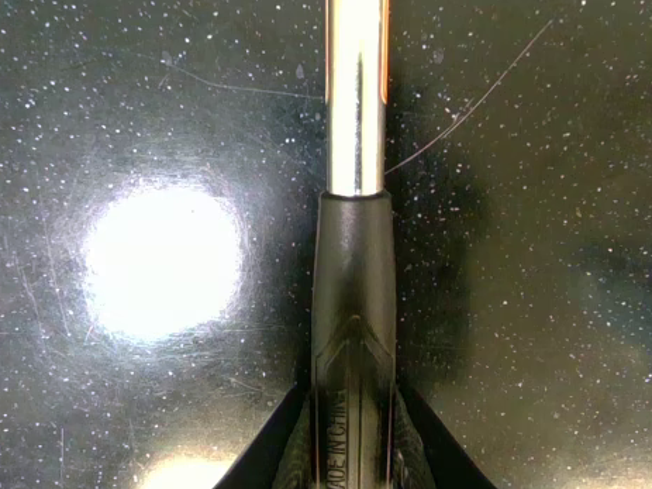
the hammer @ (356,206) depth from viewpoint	8.1 cm.
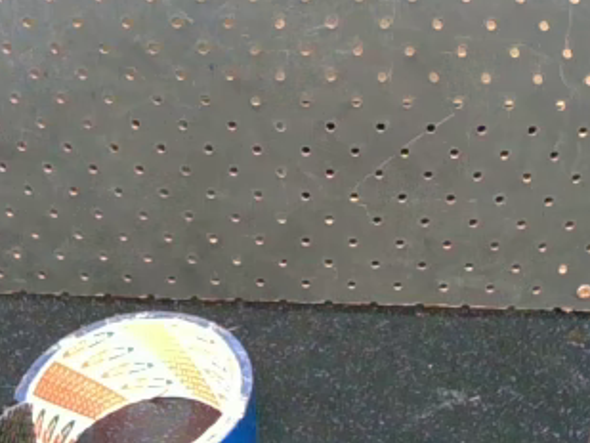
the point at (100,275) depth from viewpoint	36.6 cm.
